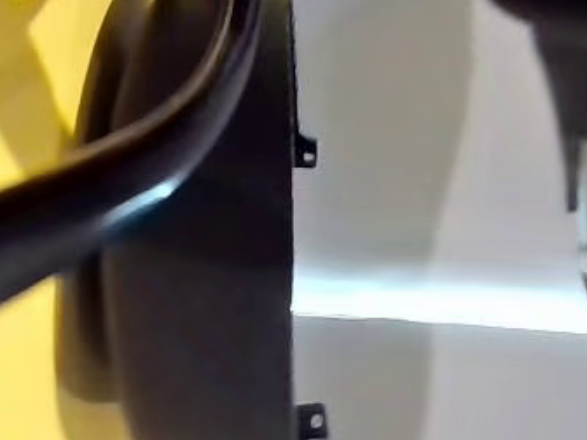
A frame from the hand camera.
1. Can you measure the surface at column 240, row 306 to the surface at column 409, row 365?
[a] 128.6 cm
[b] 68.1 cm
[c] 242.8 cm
b
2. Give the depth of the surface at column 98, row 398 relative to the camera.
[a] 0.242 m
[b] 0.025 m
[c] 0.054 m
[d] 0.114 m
d
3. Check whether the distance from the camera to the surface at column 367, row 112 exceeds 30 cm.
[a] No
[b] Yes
b
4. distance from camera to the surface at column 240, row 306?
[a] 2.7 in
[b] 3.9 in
b
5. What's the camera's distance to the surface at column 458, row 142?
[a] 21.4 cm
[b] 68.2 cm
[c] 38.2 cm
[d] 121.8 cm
b
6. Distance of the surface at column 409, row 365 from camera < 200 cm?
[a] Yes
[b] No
a
